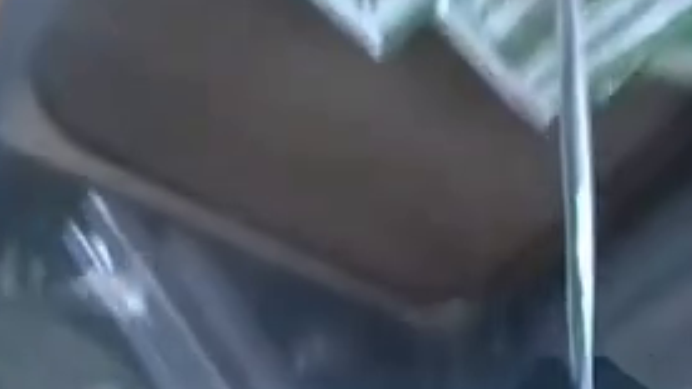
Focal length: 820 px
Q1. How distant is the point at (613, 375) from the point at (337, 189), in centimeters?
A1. It comes to 11.3 cm.

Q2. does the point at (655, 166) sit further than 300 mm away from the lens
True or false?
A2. False.

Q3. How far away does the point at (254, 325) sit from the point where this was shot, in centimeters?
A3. It's about 20.1 cm away.

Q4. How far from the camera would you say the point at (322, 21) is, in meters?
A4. 0.168 m, roughly.

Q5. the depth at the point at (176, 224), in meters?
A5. Roughly 0.203 m from the viewpoint.

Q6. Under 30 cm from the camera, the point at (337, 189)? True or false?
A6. True.

